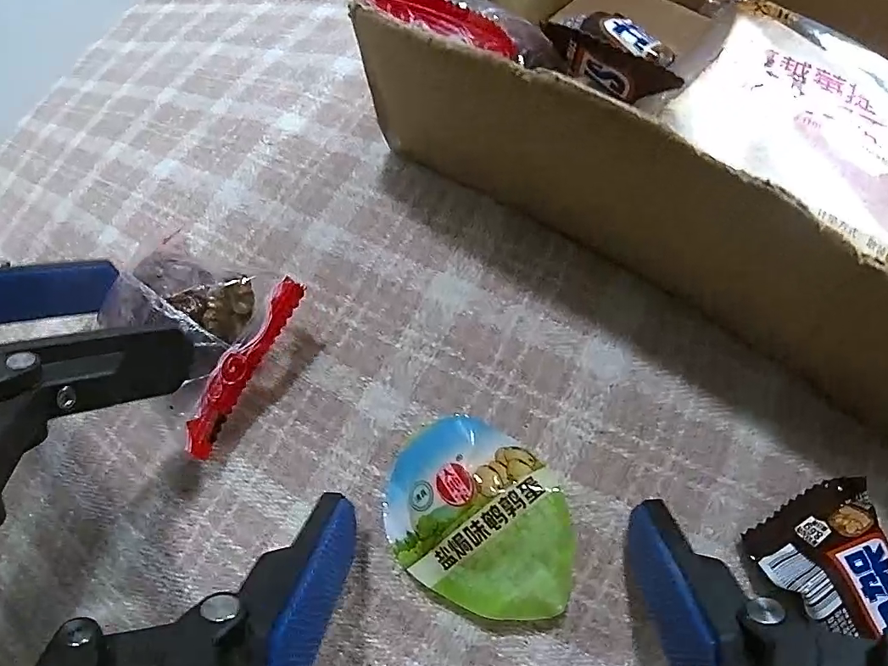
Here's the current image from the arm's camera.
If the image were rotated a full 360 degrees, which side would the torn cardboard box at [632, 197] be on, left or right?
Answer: right
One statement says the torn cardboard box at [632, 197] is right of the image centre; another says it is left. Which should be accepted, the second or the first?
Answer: the first
